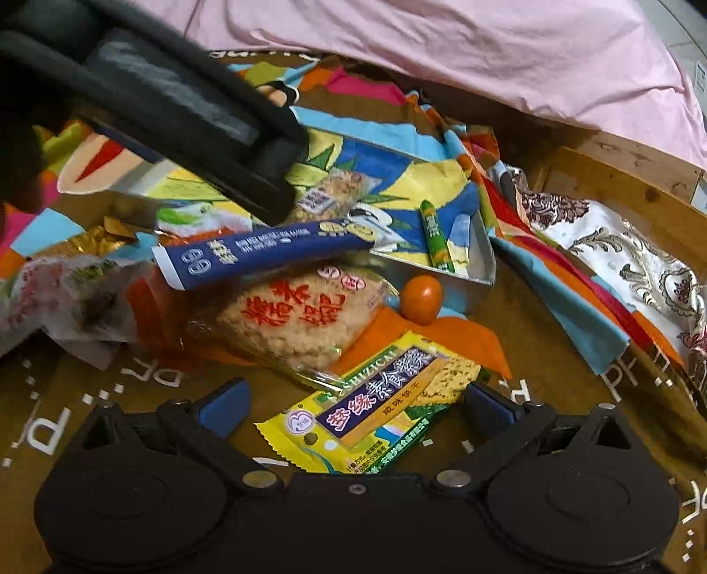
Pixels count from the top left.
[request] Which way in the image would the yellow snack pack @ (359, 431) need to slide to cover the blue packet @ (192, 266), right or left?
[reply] left
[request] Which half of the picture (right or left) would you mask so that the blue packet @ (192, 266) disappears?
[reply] left
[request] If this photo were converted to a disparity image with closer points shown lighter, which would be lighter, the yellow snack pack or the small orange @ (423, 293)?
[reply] the yellow snack pack
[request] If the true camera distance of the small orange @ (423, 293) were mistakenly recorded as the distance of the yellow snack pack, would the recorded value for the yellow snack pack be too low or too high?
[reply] too high
